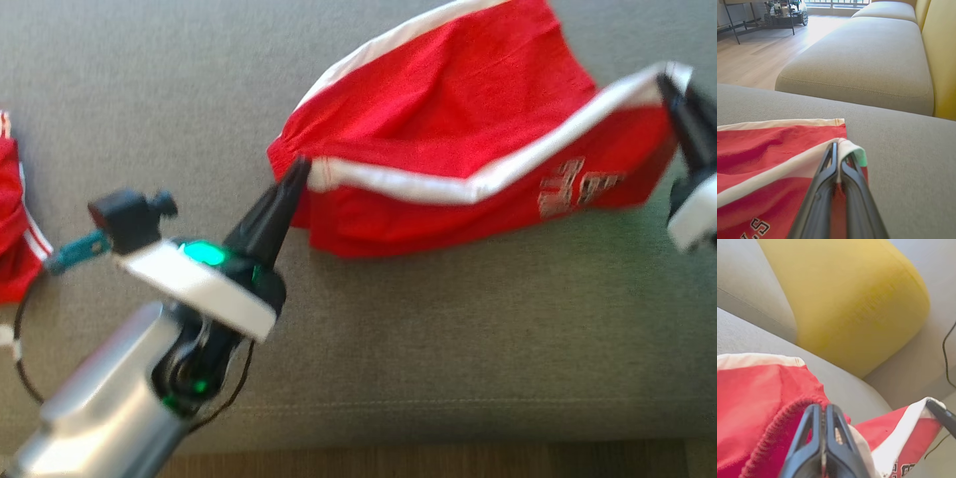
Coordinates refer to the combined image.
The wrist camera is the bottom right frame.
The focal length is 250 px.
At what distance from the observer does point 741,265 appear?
0.633m

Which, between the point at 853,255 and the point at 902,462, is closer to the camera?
the point at 902,462

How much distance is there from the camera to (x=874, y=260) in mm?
747

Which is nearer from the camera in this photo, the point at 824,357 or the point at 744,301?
the point at 744,301

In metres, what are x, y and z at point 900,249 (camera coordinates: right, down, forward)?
(0.261, -0.446, 1.105)

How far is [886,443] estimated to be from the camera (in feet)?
0.820

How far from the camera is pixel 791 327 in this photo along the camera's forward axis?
724 millimetres

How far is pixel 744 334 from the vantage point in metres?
0.368

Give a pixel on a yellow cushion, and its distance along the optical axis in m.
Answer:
(843, 281), 0.765 m

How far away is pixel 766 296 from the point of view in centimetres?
65.4

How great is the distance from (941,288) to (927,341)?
201mm

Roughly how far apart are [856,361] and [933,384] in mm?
274

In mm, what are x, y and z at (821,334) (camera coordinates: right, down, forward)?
(-44, -70, 758)

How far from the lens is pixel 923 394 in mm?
899

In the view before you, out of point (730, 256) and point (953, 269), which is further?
point (953, 269)

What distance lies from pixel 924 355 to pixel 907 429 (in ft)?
2.171

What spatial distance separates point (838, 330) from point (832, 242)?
303 millimetres

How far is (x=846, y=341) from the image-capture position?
2.551 feet
